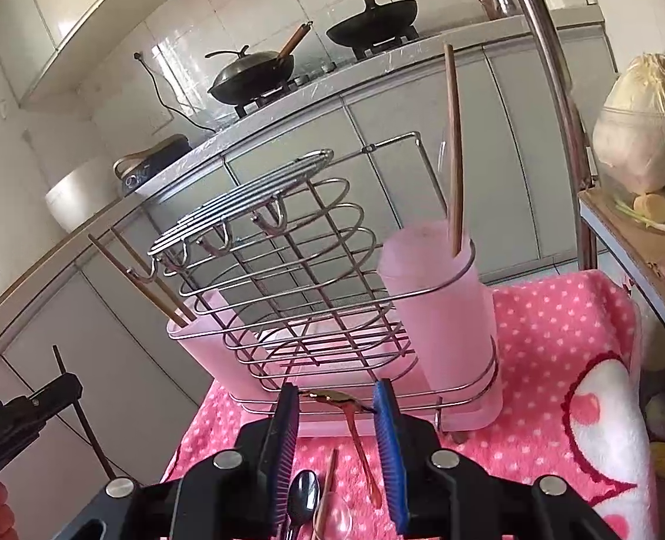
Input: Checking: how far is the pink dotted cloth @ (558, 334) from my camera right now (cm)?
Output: 29
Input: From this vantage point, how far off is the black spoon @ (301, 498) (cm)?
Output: 27
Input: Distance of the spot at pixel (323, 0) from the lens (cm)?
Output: 116
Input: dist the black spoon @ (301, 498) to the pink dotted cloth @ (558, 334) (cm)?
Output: 28
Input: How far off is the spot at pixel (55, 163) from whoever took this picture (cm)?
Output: 131
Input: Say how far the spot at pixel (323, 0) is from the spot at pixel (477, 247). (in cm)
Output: 112
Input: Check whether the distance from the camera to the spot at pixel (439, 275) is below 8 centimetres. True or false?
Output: false
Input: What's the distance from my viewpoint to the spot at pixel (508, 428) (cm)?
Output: 25
